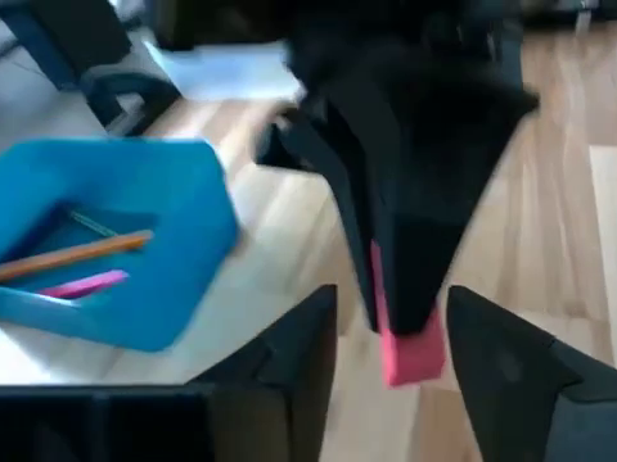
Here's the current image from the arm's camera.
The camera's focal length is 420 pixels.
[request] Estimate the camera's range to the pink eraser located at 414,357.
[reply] 11.6 centimetres.
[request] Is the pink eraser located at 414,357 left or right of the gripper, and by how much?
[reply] From here, 0.5 centimetres right.
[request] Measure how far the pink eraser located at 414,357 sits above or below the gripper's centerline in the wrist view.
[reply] Target offset 1.7 centimetres down.
